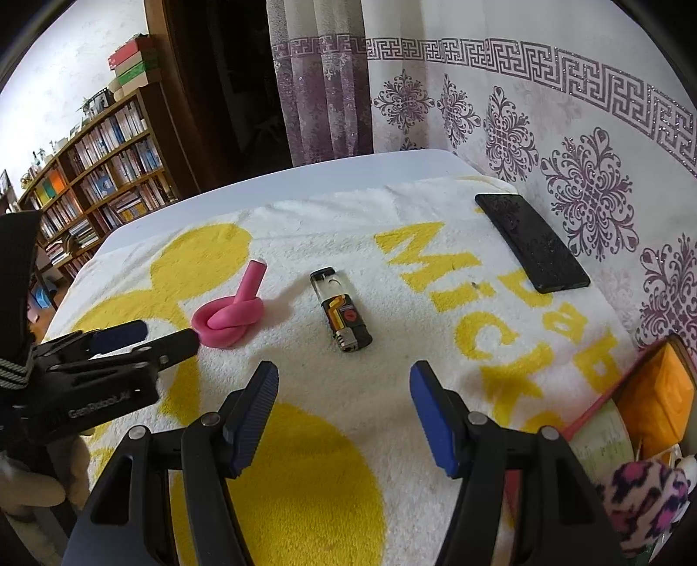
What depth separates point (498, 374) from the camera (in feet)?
0.487

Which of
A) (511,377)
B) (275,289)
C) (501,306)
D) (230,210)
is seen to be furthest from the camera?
(230,210)

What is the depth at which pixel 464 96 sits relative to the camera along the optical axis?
0.983 feet

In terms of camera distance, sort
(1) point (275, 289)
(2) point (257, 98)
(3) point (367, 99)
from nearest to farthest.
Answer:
(1) point (275, 289) < (3) point (367, 99) < (2) point (257, 98)

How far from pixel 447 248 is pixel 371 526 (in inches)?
9.03

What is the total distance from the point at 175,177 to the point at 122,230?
3.400 ft

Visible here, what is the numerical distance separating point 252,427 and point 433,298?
0.532ft

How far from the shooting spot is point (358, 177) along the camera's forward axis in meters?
0.372

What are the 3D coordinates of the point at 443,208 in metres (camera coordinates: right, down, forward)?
(0.115, -0.103, 0.282)

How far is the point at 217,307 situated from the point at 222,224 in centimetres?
17.5

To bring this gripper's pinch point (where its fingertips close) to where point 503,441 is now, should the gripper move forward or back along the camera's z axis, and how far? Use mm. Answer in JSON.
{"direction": "back", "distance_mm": 67}

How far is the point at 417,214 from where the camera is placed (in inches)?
10.94

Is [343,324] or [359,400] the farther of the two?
[343,324]

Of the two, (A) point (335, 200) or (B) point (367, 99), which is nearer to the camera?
(A) point (335, 200)

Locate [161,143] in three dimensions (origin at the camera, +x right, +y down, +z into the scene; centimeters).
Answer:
(-98.0, -83.0, 101.2)

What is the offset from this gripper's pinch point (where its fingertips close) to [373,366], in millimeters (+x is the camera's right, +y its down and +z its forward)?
(18, 8, 40)

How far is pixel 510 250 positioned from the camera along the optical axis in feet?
0.742

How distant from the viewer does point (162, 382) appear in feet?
0.578

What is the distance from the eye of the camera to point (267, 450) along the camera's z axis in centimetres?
13.9

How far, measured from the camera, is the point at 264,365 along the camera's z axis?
4.41 inches

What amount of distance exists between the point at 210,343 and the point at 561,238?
0.372 metres

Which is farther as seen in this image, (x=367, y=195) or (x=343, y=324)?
(x=367, y=195)

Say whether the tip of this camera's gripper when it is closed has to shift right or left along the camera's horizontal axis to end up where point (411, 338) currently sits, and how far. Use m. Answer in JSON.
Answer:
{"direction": "right", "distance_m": 0.045}

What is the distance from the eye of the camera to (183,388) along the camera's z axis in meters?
0.172

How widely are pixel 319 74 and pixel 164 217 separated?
0.438 meters

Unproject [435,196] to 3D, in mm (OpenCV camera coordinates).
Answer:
(114, -127, 303)

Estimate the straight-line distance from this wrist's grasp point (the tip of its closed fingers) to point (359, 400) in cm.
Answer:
3.8
